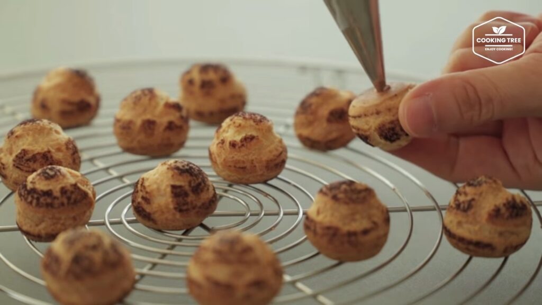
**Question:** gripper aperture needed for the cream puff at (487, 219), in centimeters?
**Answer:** Roughly 3.0 cm

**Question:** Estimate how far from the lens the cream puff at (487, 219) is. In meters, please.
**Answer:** Roughly 0.366 m

